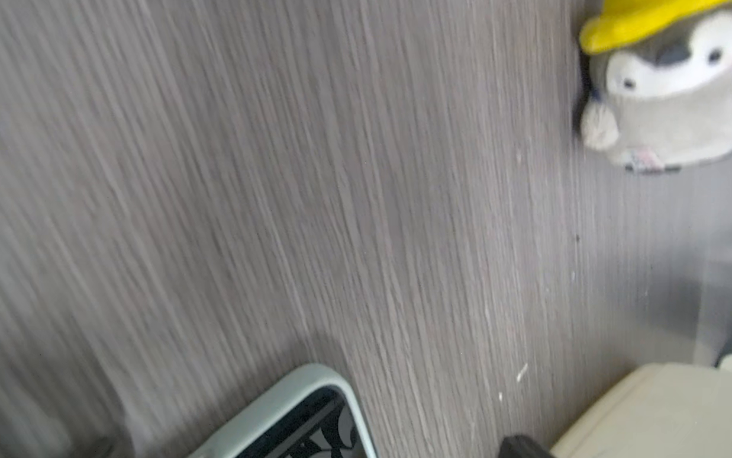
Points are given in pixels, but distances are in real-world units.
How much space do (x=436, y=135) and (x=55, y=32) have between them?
11.2 centimetres

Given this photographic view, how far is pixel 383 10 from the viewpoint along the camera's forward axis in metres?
0.12

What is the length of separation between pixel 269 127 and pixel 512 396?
17.3 centimetres

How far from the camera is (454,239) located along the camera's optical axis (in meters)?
0.16

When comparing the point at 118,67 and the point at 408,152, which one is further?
the point at 408,152

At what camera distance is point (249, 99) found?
0.318ft

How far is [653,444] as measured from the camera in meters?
0.22

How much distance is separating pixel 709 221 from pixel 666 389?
17.5cm

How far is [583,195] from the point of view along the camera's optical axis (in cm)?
22.1

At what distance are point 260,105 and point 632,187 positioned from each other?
0.24 m

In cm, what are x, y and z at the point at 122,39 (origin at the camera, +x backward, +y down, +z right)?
(-7.7, -3.7, -5.1)

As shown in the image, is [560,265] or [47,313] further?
[560,265]

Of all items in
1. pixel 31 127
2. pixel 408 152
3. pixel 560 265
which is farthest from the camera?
pixel 560 265

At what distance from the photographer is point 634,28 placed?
16.5cm

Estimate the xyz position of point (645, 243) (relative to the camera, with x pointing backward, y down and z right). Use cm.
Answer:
(-28.6, 0.9, 17.4)

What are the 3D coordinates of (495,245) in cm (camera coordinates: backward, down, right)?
(-17.7, 0.7, 5.2)

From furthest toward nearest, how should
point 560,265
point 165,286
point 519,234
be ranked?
point 560,265
point 519,234
point 165,286

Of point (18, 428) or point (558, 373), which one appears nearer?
point (18, 428)

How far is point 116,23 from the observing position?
0.07m

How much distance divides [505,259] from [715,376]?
0.591ft

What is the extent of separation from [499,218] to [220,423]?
0.13 metres

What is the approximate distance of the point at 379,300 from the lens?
0.14 metres

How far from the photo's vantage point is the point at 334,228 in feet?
0.40
